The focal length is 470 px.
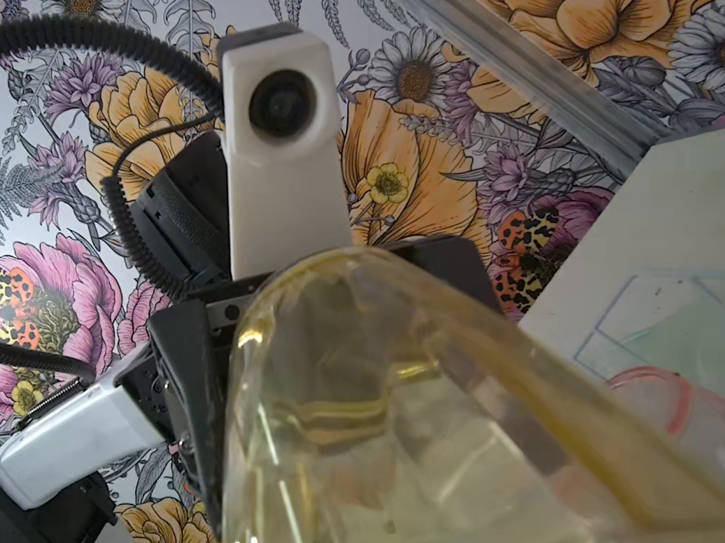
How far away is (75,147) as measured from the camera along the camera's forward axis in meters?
0.658

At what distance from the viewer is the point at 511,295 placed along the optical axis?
0.806m

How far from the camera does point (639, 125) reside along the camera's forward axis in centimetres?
78.9

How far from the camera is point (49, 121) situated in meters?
0.648

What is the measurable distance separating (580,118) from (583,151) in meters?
0.047

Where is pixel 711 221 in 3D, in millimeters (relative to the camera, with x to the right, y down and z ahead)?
(323, -42, 573)

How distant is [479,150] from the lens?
0.784m

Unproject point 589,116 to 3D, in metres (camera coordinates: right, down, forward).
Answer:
(0.299, -0.200, 0.788)

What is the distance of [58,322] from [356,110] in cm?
56.8

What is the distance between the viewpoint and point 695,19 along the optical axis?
59.7cm

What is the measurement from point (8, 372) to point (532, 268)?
0.853 m

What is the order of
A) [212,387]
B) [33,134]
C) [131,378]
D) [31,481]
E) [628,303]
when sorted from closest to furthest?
[212,387] < [131,378] < [31,481] < [628,303] < [33,134]

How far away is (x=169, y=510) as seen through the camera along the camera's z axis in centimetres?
71.8

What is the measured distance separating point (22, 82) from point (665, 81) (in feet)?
2.852

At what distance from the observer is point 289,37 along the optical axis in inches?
5.75

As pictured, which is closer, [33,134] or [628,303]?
[628,303]

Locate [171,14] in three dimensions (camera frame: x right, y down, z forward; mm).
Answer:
(-290, -364, 681)

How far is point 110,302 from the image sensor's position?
2.235ft

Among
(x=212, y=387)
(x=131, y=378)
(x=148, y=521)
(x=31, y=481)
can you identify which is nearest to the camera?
(x=212, y=387)

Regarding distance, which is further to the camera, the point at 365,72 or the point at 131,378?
the point at 365,72

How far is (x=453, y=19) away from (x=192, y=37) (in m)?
0.376

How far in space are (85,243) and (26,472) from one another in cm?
44.0

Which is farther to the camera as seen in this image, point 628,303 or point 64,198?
point 64,198
